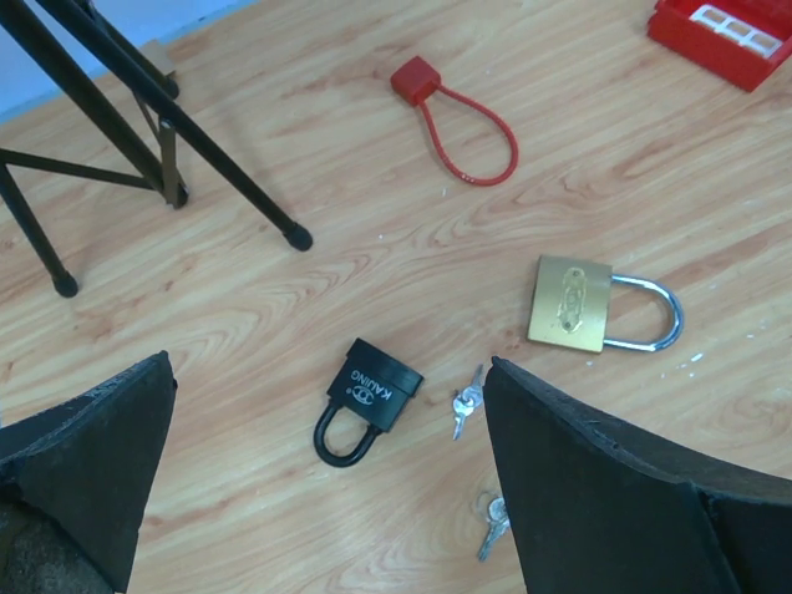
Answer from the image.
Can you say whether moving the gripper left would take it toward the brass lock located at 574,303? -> no
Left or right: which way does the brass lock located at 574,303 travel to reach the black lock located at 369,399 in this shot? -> left
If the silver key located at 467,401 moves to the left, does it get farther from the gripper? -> no
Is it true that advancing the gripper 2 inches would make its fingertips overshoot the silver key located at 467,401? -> no
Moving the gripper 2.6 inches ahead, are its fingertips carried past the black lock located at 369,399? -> no
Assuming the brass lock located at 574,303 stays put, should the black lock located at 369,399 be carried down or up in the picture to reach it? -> up
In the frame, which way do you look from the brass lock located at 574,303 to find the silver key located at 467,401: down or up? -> down
